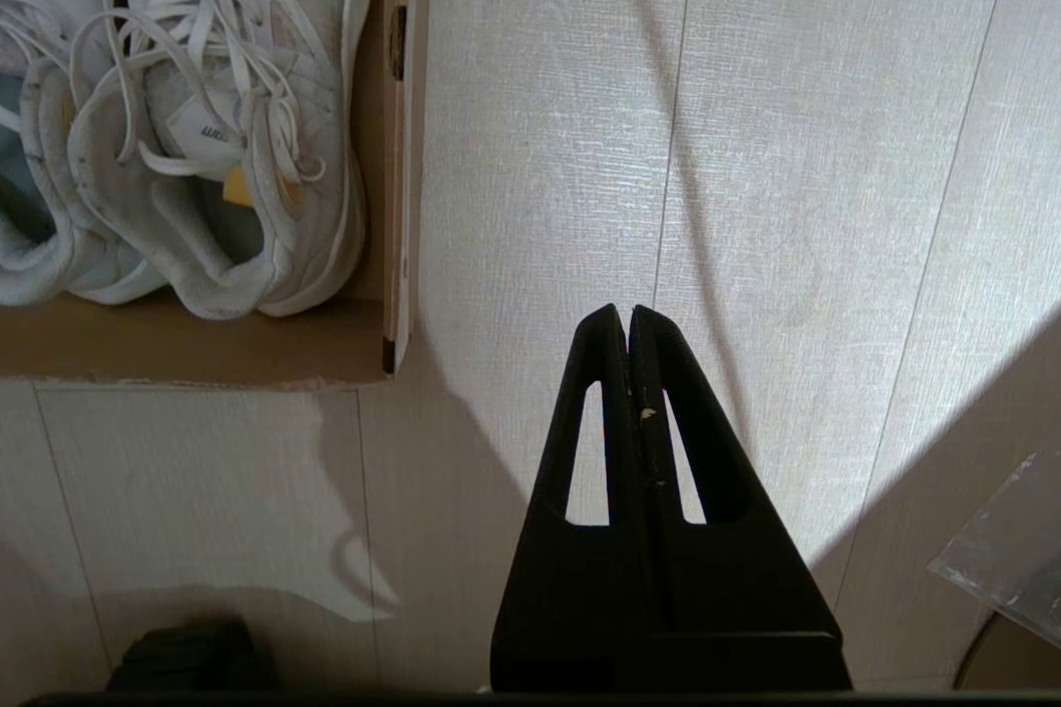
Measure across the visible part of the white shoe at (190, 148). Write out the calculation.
Real size ~ 12.3 cm
Opposite edges: (69, 145), (352, 153)
Size in pixels = sqrt((352 - 69)**2 + (153 - 145)**2) = 283 px
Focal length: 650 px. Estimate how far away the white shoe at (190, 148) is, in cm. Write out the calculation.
Distance from the camera = focal length * real size / size in pixels = 650 * 12.3 / 283 = 28.3 cm
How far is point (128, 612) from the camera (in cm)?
48.5
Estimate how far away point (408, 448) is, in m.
0.464
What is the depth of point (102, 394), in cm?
41.7
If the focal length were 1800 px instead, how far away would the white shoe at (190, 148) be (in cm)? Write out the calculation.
Distance from the camera = focal length * real size / size in pixels = 1800 * 12.3 / 283 = 78.2 cm
